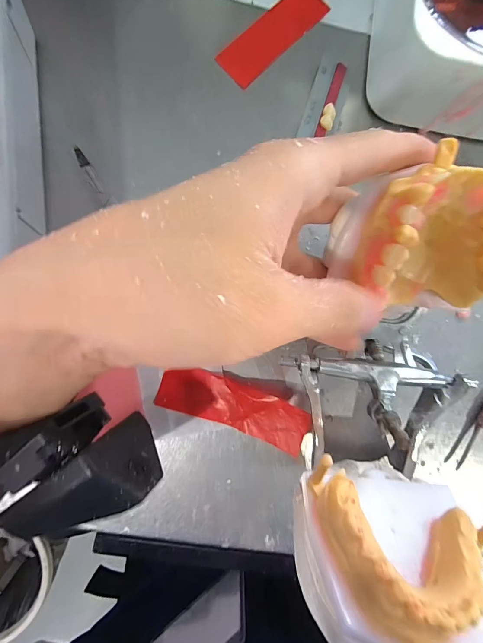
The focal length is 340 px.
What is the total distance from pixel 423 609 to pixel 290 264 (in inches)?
4.99

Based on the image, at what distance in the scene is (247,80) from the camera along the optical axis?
199 millimetres

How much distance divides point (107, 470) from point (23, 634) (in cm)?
86.3

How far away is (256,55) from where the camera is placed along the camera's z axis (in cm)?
20.0

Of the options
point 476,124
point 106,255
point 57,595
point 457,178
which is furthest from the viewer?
point 57,595

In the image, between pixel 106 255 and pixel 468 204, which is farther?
pixel 468 204

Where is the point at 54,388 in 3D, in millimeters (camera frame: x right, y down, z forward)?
(-61, 22, 113)

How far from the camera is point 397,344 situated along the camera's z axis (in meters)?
0.176

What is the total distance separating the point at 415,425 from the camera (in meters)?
0.178

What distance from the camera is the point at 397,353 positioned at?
0.175 meters

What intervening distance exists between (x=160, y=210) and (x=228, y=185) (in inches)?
0.79

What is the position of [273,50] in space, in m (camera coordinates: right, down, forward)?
(0.020, -0.171, 0.201)

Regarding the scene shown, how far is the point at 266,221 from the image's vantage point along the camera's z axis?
9.6 cm

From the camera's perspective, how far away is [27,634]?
2.259 feet

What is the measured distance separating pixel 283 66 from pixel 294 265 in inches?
5.64

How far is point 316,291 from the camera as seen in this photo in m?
0.101

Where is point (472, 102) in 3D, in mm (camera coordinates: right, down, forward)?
(129, -122, 178)

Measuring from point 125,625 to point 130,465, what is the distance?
1.252 ft

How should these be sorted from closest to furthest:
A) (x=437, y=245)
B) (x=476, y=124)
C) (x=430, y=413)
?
(x=437, y=245) → (x=430, y=413) → (x=476, y=124)

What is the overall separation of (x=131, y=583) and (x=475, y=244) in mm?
492

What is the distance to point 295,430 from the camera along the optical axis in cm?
17.9

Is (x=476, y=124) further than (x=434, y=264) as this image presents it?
Yes
